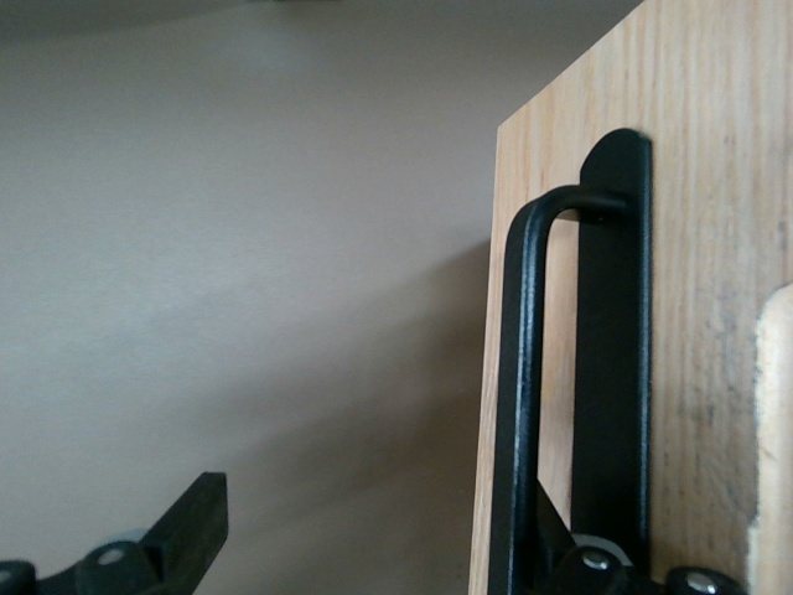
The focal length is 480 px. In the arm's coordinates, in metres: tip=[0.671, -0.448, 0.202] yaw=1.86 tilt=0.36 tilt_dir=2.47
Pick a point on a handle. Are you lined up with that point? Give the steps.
Handle: pixel (533, 396)
Spot straight below the gripper: (301, 384)
Offset right in the picture ~ 0.033 m
Offset up in the picture ~ 0.026 m (as if seen from straight overhead; perspective puts the point's pixel below the landing spot)
Picture right, in the arm's axes = (cos(yaw), sin(yaw)) = (cos(1.86), sin(1.86)) = (-0.285, 0.958)
Picture up, in the arm's axes = (-sin(yaw), cos(yaw)) = (-0.958, -0.285)
Move = offset right * picture right + offset up * picture up = 0.033 * (-0.285, 0.958) + 0.026 * (-0.958, -0.285) = (-0.034, 0.024) m
New position = tip + move = (0.671, -0.448) + (-0.034, 0.024) = (0.637, -0.424) m
Length of the move = sqrt((-0.034)**2 + 0.024**2) = 0.042 m
Lined up (within 0.02 m)? 0.042 >= 0.02, so no
